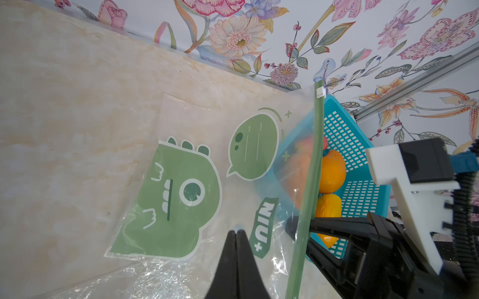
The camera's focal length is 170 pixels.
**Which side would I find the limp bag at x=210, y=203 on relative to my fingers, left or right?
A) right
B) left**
B

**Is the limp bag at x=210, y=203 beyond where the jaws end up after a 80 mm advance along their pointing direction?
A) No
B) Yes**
B

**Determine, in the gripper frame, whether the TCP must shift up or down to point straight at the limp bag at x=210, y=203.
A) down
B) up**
A

